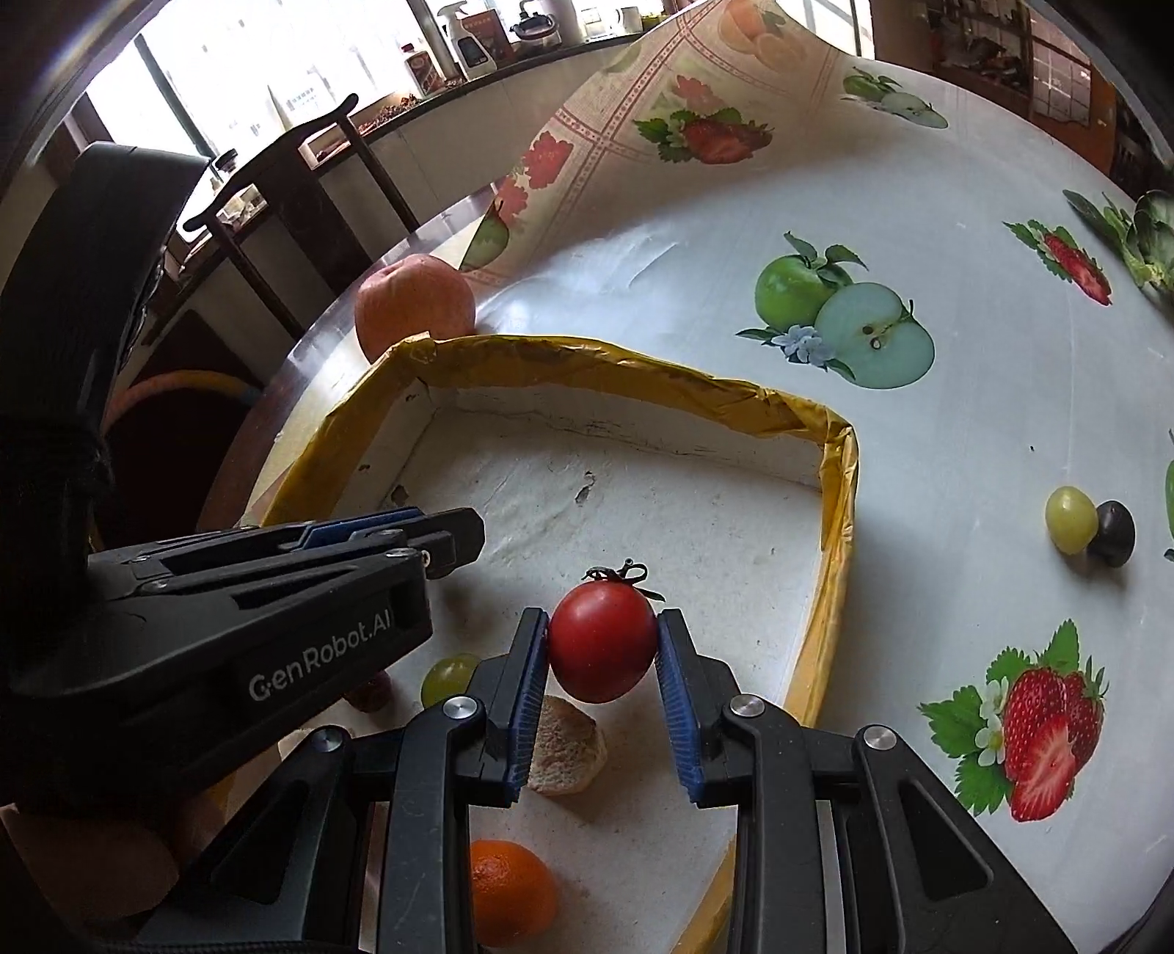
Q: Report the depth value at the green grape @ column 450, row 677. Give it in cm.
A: It's about 12.8 centimetres away.
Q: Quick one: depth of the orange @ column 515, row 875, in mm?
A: Close to 91 millimetres.
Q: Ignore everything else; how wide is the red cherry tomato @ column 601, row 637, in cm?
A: About 3.1 centimetres across.
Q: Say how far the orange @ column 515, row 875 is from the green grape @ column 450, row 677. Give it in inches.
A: roughly 2.5 inches
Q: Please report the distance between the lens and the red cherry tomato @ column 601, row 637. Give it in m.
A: Roughly 0.108 metres.
